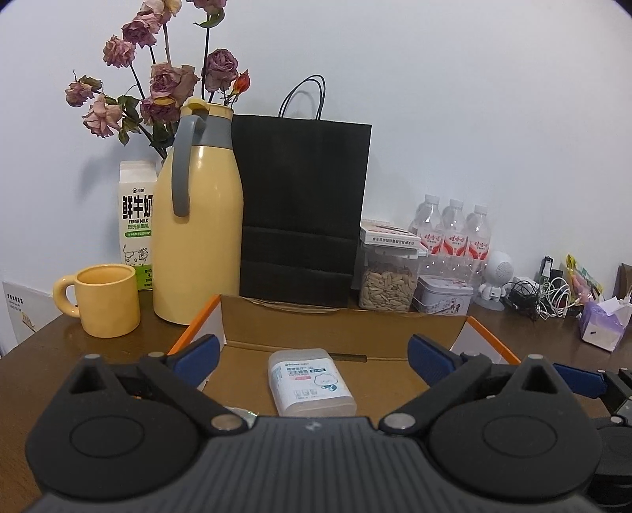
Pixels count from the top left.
Question: The point at (223, 399) from the point at (159, 252), distance (centimetres)? Digits only.
Answer: 21.9

Question: Camera-wise, the point at (559, 289) or the point at (159, 252), which is closer?
Answer: point at (159, 252)

Question: Which is further into the scene, the point at (115, 289) or the point at (223, 399)?
Answer: point at (115, 289)

